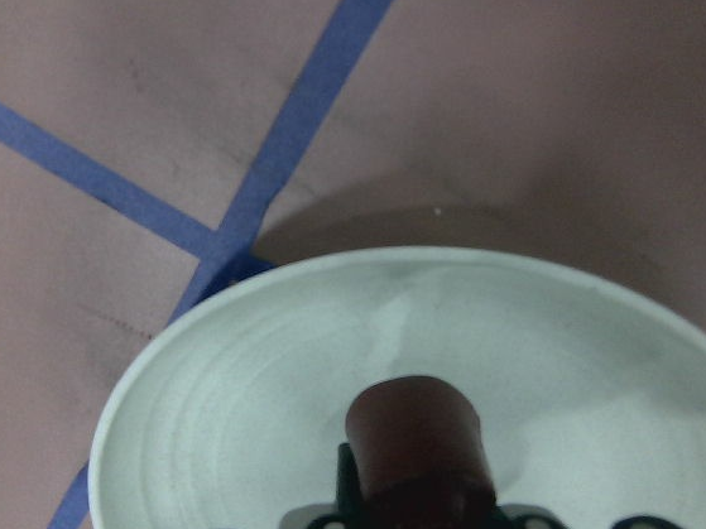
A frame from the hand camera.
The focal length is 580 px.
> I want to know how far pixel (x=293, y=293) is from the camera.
15.3 cm
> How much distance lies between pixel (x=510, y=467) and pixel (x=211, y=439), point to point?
9.1 cm
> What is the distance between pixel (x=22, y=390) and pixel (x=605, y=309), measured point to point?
18.0 cm
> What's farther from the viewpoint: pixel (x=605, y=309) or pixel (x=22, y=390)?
pixel (x=22, y=390)
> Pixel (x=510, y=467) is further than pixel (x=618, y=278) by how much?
2.4 cm
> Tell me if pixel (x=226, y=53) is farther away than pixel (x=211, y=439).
no
